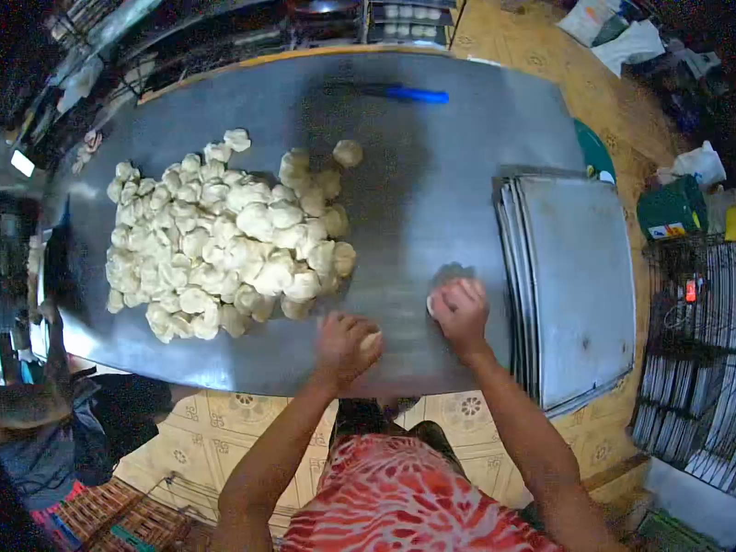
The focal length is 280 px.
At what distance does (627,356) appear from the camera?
443 mm

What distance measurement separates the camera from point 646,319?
1.183 m

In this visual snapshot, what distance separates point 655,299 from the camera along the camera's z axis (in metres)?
1.162

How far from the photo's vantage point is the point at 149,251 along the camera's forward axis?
1.413 ft

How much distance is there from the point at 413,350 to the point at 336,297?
0.790 feet

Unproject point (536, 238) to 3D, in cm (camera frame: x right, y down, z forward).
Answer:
(29.8, -6.7, 43.7)

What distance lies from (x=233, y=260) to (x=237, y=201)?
0.101 meters

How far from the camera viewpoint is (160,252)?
430 millimetres

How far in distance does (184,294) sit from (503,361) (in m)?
0.658

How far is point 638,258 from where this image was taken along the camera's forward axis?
1.278m

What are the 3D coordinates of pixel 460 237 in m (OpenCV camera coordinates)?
(0.192, -0.081, 0.564)

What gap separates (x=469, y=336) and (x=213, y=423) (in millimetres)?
1525

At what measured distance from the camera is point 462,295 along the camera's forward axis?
45.1 centimetres

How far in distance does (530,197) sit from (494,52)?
70.39 inches

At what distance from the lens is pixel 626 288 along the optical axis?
43.4cm

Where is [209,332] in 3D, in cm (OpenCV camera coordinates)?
(-30.7, 10.6, 47.6)

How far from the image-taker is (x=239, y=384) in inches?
19.48
